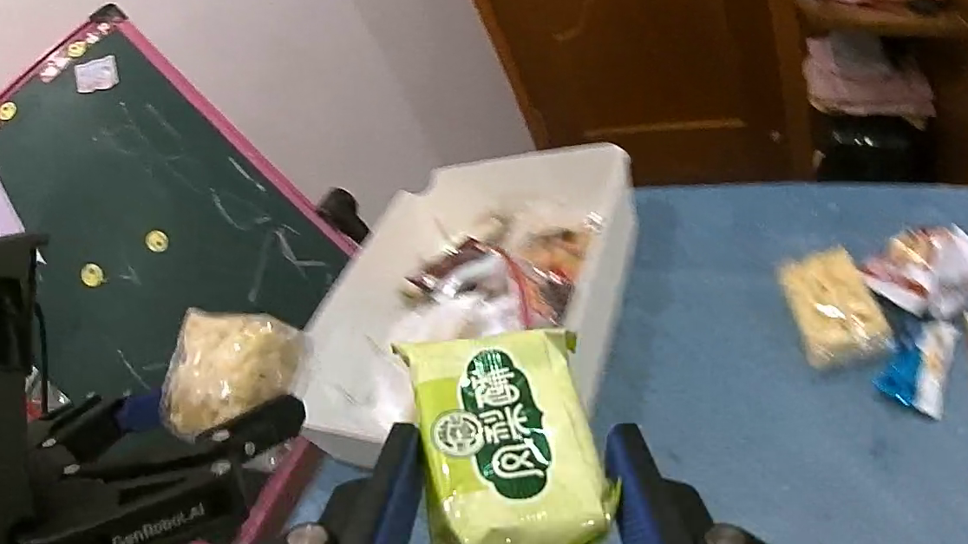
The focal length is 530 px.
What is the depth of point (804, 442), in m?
0.295
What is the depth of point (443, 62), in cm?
134.9
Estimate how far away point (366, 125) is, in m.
1.143
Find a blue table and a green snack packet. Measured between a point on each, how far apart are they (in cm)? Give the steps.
Blue table: pixel (903, 526), depth ≈ 22.7 cm
Green snack packet: pixel (513, 439), depth ≈ 10.5 cm
Difference in the image plane ≈ 25.0 cm
Depth difference = 22.7 - 10.5 = 12.2 cm
Total distance = sqrt(difference in the image plane^2 + depth difference^2) = sqrt(25.0^2 + 12.2^2) = 27.8 cm
